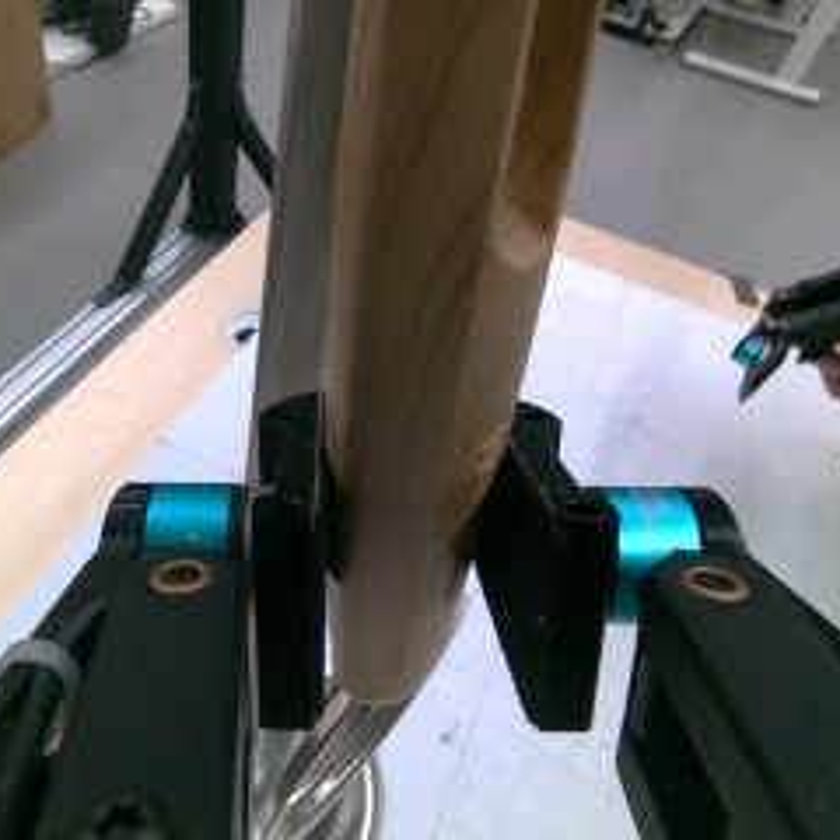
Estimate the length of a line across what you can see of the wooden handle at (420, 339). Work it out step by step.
Physical span ≈ 2.1 cm
Endpoints: (330, 322), (526, 360)
Apparent span = sqrt((526 - 330)^2 + (360 - 322)^2) = 200 px
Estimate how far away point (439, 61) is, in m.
0.061
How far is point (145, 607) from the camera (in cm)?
6.6
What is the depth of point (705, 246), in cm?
193.4
